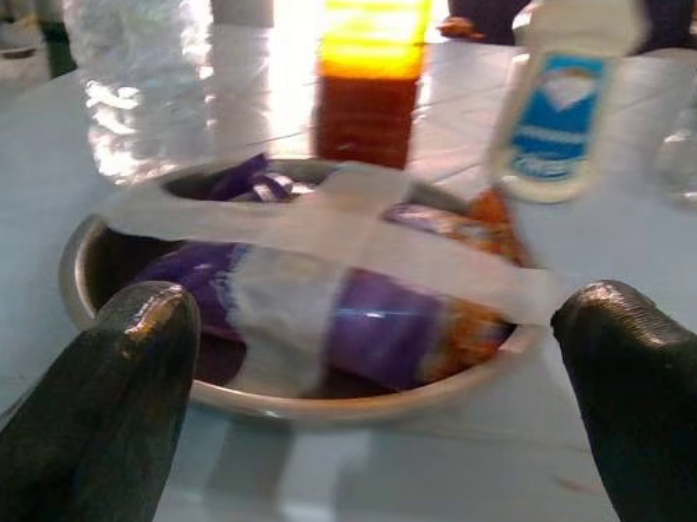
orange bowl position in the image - Can't see any orange bowl.
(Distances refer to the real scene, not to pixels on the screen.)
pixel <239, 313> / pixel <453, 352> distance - 6.1 cm.
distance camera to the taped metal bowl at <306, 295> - 15.5 cm.
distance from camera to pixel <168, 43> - 24.6 cm.
